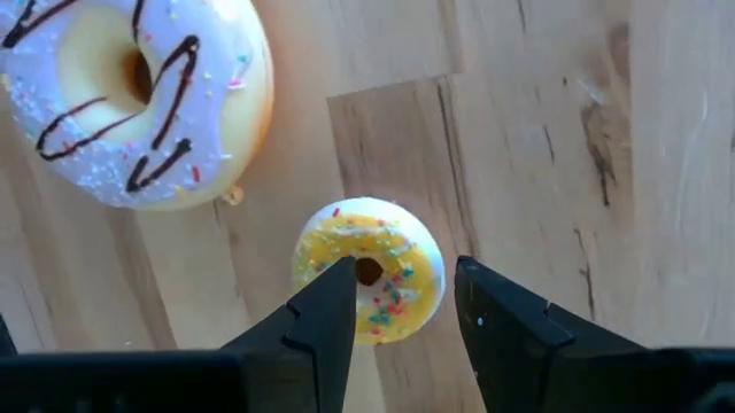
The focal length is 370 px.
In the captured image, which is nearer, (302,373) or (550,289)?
(302,373)

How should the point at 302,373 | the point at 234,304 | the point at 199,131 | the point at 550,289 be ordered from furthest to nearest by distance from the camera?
the point at 234,304 > the point at 550,289 > the point at 199,131 > the point at 302,373

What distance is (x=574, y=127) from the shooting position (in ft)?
0.362

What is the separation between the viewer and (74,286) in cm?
16.2

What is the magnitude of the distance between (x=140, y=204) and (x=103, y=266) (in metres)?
0.065

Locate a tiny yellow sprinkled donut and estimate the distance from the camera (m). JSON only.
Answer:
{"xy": [368, 285], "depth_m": 0.118}

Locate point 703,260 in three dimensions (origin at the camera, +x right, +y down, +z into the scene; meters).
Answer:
(0.100, 0.016, 0.112)

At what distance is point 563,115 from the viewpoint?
11.0 centimetres

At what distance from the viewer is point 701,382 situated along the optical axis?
0.117ft

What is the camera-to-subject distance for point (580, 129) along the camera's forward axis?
0.110m

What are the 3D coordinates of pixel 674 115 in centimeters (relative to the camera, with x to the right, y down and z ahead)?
(8.6, -2.6, 10.5)

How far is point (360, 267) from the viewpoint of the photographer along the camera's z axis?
0.382 feet

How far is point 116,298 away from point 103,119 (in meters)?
0.089

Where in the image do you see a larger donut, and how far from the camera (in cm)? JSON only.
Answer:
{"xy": [126, 93], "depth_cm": 11.4}

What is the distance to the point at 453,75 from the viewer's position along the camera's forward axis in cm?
11.4

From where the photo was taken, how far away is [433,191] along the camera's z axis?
0.403 ft

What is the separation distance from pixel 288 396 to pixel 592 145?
0.108 metres

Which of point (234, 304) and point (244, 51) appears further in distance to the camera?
point (234, 304)

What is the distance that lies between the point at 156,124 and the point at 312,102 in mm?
47
